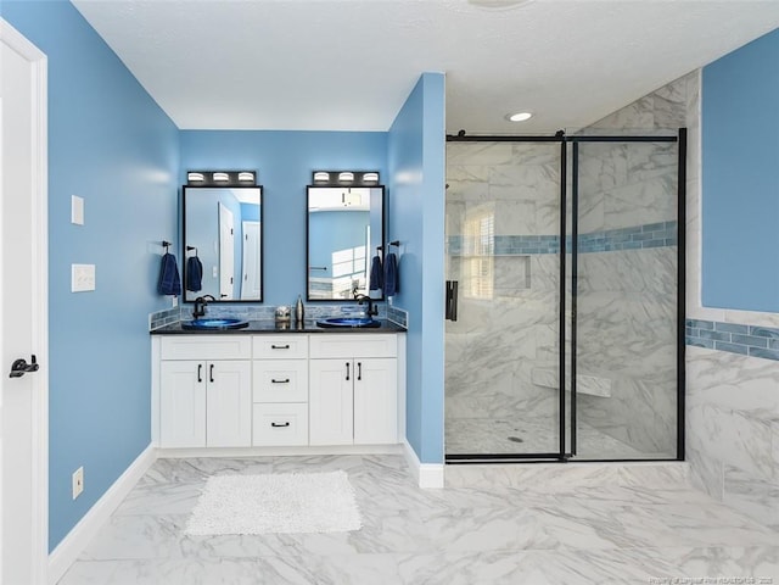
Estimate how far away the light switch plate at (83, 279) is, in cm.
226.0
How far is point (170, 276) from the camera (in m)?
3.491
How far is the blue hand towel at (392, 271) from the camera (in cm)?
366.2
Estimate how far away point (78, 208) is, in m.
2.211
